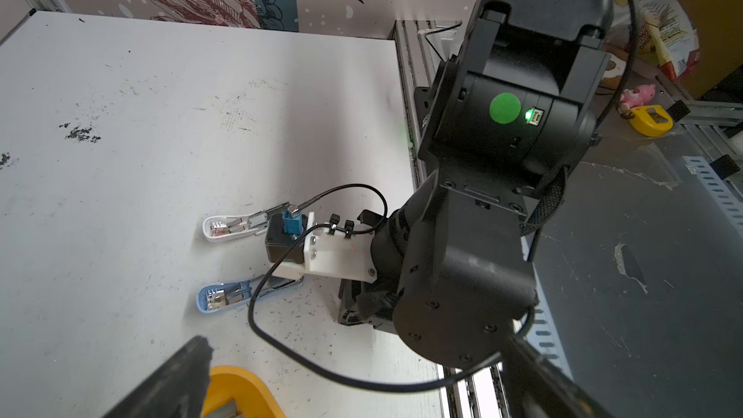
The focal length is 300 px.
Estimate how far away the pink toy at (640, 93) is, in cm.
53.9
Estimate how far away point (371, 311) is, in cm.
23.0
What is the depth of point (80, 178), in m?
0.394
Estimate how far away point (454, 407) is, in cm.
30.0
